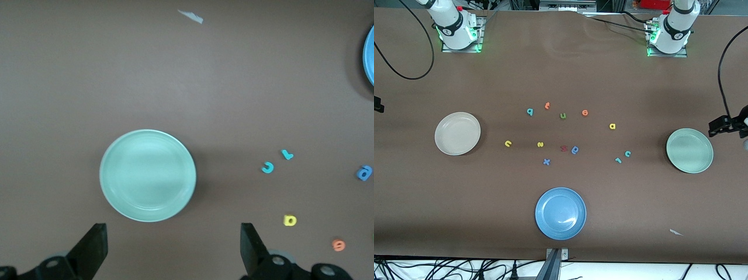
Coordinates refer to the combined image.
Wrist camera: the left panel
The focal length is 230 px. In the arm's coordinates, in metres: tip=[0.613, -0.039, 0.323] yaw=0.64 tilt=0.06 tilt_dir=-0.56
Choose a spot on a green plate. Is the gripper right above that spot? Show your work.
Green plate: pixel (148, 175)
Where the gripper would land: (180, 150)
Error right in the image: about -0.073 m
Error up in the image: about -0.054 m
Image right, in the arm's axes = (cos(yaw), sin(yaw)) = (cos(0.64), sin(0.64)) = (0.802, 0.597)
Image up, in the arm's axes = (-sin(yaw), cos(yaw)) = (-0.597, 0.802)
Move = error right * image right + error up * image up = -0.073 * (0.802, 0.597) + (-0.054) * (-0.597, 0.802) = (-0.026, -0.087) m
Target = tip + move = (0.613, -0.039) + (-0.026, -0.087) = (0.587, -0.126) m
Length of the move = sqrt((-0.026)^2 + (-0.087)^2) = 0.091 m
Lined up (within 0.02 m)? 0.091 >= 0.02, so no
